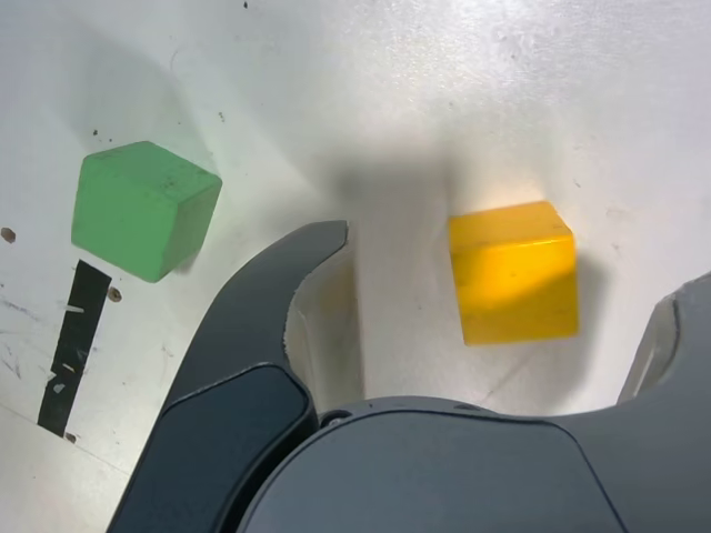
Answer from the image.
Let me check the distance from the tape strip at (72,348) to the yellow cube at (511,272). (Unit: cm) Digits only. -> 25.6
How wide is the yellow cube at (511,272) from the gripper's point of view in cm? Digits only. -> 4.0
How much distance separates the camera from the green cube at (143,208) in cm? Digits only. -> 16.5
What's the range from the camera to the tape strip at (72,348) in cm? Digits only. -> 26.1
